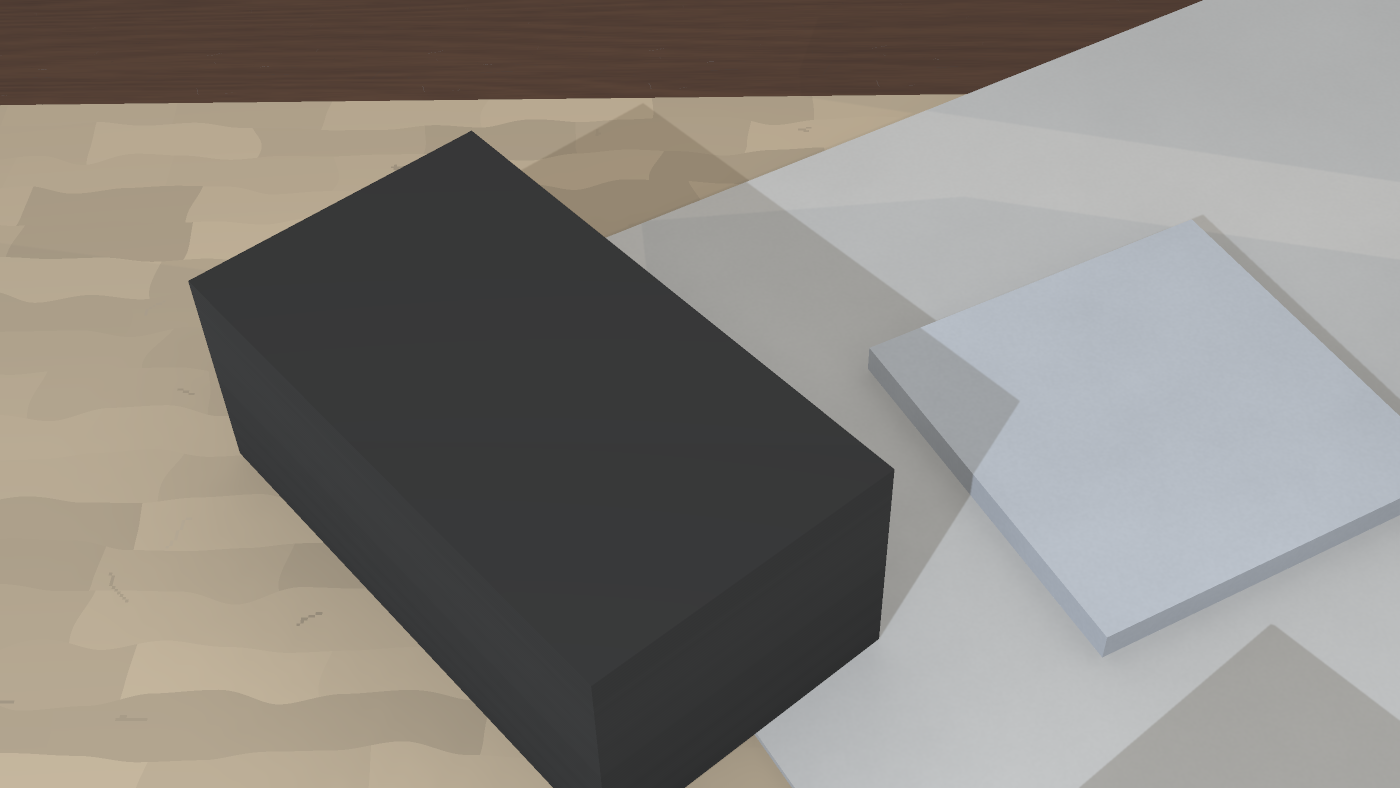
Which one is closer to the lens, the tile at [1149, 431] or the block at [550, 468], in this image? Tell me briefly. the block
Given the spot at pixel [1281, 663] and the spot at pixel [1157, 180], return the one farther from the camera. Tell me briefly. The spot at pixel [1157, 180] is the more distant one.
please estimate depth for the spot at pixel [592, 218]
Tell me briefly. I'd estimate 39.5 centimeters.
